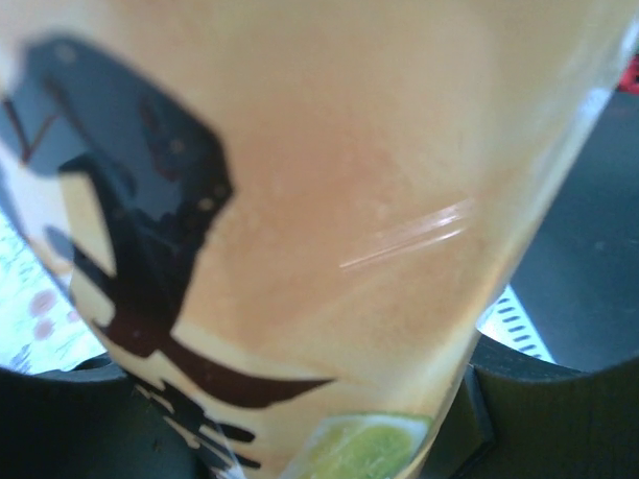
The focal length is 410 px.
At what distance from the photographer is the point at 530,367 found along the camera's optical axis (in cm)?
7.4

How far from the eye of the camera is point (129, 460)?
0.214 feet

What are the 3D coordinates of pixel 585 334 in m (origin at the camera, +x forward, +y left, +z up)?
(0.438, -0.285, -0.102)

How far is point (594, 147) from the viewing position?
565mm

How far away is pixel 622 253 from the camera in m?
0.479

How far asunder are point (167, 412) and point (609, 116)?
718 mm

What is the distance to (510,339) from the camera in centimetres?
44.0

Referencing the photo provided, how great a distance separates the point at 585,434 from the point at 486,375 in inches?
0.79

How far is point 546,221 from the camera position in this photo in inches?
20.25

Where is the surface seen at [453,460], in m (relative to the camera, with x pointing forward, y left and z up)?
(0.077, -0.025, -0.042)

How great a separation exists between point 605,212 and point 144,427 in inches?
23.28

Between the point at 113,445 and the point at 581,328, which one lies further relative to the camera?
the point at 581,328

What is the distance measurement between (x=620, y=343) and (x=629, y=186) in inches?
8.67

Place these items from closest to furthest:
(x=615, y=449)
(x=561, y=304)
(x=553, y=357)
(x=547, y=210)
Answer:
(x=615, y=449), (x=553, y=357), (x=561, y=304), (x=547, y=210)

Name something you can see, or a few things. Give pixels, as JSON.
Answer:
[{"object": "amber bottle", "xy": [329, 194]}]

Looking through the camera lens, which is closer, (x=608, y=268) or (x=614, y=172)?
(x=608, y=268)

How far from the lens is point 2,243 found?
0.583 m

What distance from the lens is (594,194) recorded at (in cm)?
52.5
